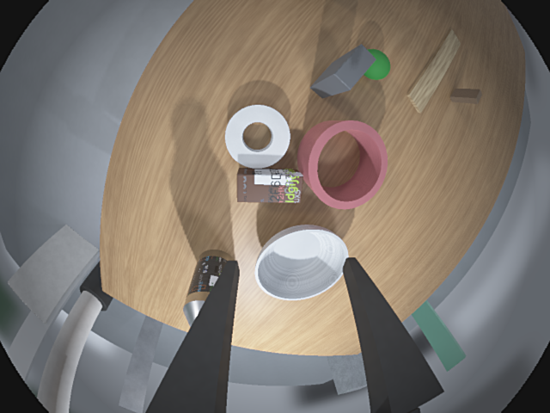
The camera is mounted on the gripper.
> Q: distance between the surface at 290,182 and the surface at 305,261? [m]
0.142
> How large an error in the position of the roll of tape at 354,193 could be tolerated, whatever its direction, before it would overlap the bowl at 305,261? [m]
0.031
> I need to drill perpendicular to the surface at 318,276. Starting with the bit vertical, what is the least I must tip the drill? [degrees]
58
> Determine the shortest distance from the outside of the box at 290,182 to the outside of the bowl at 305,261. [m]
0.028
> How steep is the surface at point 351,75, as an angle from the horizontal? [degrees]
0
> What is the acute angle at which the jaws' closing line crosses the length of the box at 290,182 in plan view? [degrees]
4
